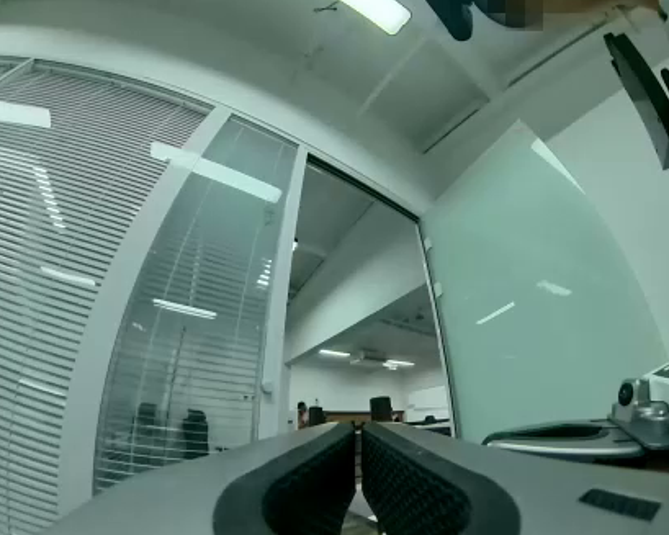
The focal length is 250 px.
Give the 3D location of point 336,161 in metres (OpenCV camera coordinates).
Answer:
(0.003, -0.577, 1.313)

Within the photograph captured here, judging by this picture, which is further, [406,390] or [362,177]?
[406,390]

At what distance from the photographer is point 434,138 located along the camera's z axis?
242.1cm

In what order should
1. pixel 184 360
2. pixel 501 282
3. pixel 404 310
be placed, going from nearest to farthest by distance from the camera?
1. pixel 184 360
2. pixel 501 282
3. pixel 404 310

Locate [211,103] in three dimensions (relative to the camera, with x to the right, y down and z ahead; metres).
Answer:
(-0.570, -0.770, 1.020)

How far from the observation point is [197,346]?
0.569 metres

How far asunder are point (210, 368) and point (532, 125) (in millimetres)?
2645

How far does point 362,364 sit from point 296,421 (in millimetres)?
1747

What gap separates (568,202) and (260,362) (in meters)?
1.295

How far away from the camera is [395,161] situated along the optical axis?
1.804 m

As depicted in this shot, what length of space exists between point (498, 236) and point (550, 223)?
251 millimetres

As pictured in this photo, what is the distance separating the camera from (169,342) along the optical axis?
1.757ft

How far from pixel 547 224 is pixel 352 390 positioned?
4.373 meters

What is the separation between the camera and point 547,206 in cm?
85.1

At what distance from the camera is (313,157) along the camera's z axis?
124.6 centimetres

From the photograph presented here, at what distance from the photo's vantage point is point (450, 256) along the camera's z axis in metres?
1.259

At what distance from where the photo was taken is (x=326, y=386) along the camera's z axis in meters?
4.125

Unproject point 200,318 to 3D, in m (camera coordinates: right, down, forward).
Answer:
(-0.357, 0.125, 0.608)

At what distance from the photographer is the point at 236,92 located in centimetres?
117.1

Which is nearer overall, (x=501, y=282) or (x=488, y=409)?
(x=488, y=409)

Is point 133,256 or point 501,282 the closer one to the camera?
point 133,256

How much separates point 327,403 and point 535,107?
490.4 cm

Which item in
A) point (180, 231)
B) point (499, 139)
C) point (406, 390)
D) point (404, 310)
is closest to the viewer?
point (180, 231)
